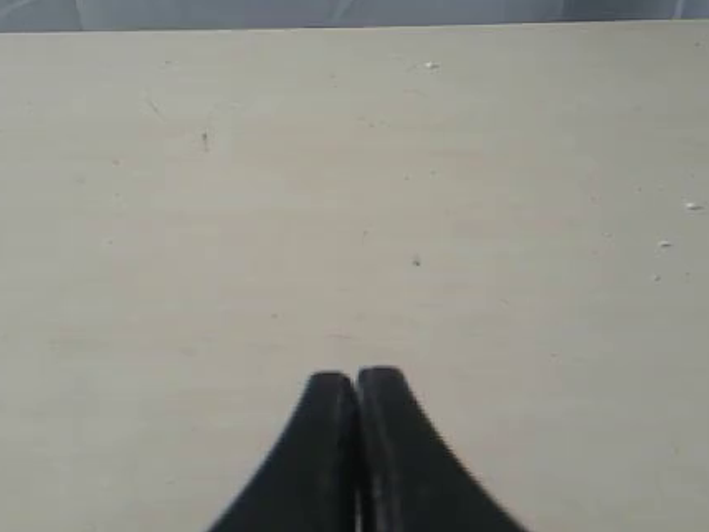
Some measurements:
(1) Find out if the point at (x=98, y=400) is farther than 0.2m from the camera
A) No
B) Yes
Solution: B
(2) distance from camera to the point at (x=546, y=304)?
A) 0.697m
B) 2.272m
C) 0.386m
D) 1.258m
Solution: C
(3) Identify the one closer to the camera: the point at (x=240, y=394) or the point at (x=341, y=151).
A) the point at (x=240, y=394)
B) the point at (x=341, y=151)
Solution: A
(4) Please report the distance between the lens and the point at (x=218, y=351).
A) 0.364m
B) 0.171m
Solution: A
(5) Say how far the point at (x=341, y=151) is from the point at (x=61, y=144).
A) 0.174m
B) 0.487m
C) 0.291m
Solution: A
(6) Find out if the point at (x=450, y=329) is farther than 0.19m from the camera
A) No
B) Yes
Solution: B
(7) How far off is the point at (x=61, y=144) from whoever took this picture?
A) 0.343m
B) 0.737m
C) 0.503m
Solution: C
